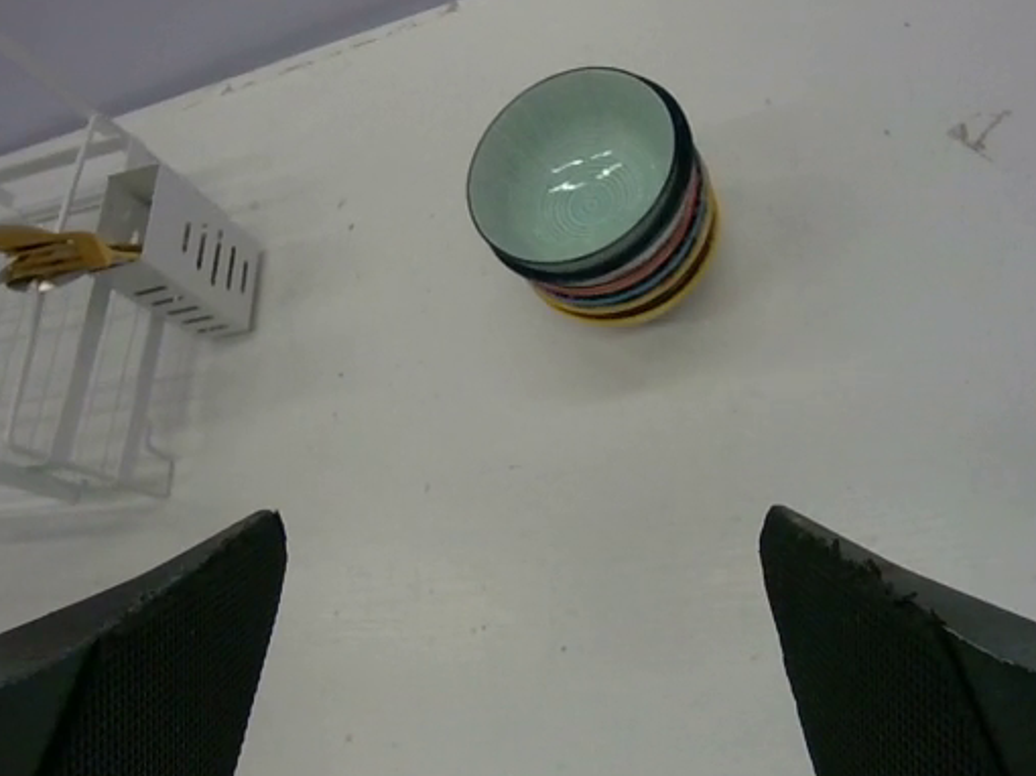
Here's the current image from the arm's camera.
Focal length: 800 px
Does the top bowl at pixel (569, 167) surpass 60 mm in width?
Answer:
yes
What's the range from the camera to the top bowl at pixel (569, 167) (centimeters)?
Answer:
42.1
